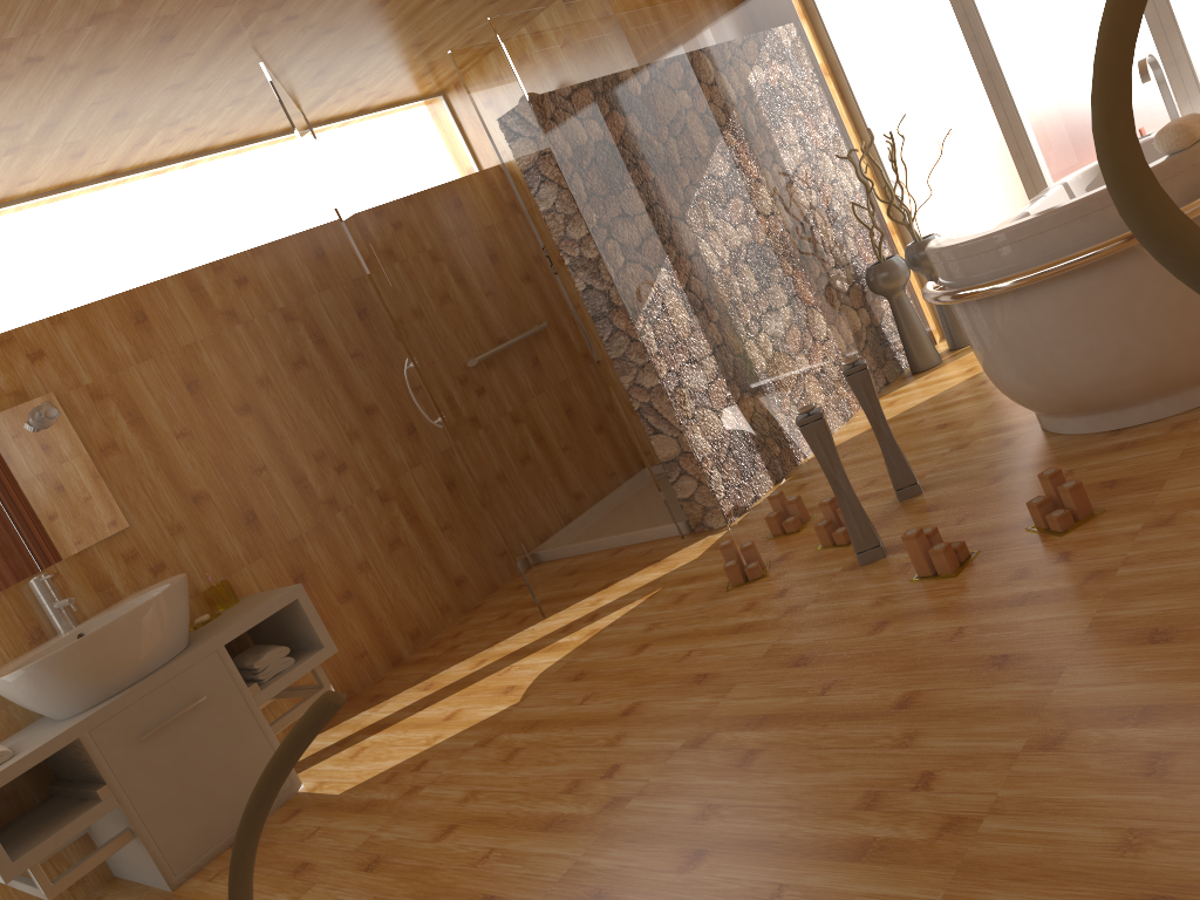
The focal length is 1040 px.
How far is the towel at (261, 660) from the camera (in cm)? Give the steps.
Edges: (241, 671), (286, 646)
True size ~ 17.5 cm
Size in the image = sqrt((286 - 241)**2 + (671 - 646)**2) = 51 px
Distance = focal length * true size / size in the image = 1040 * 17.5 / 51 = 356.9 cm
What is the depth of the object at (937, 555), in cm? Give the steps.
Edges: (907, 553), (972, 553)
True size ~ 16.6 cm
Size in the image = 972 - 907 = 65 px
Distance = focal length * true size / size in the image = 1040 * 16.6 / 65 = 265.6 cm
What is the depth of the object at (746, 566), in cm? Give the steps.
Edges: (728, 537), (739, 586)
True size ~ 15.8 cm
Size in the image = sqrt((739 - 728)**2 + (586 - 537)**2) = 50 px
Distance = focal length * true size / size in the image = 1040 * 15.8 / 50 = 328.6 cm
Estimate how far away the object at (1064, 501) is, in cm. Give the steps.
Edges: (1043, 470), (1068, 530)
True size ~ 16.3 cm
Size in the image = sqrt((1068 - 1043)**2 + (530 - 470)**2) = 65 px
Distance = focal length * true size / size in the image = 1040 * 16.3 / 65 = 260.8 cm
